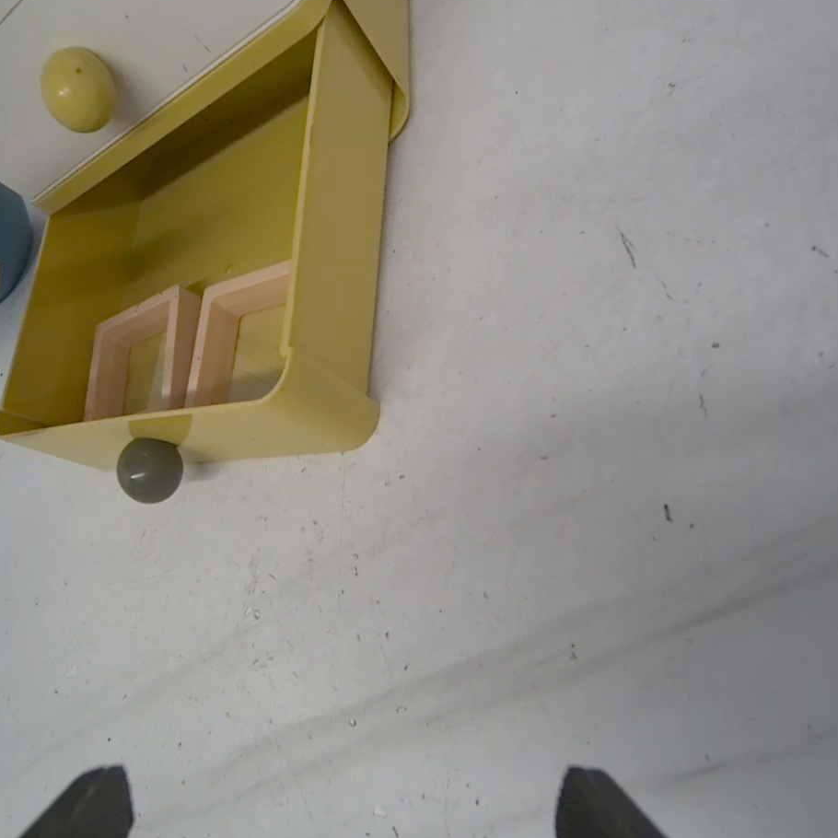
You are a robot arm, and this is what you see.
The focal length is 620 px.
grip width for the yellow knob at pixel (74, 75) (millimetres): 28
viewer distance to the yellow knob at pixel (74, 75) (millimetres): 243
